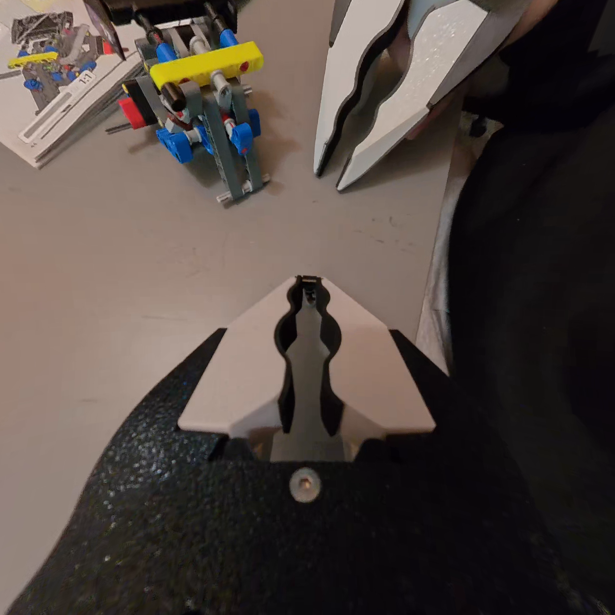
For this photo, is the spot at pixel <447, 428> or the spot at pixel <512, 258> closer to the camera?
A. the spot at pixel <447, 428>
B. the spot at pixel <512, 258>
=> A
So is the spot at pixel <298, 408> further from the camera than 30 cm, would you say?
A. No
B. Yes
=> A
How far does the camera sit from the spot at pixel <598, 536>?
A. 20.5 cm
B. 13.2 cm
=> B
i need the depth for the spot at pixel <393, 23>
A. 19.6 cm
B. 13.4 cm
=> B
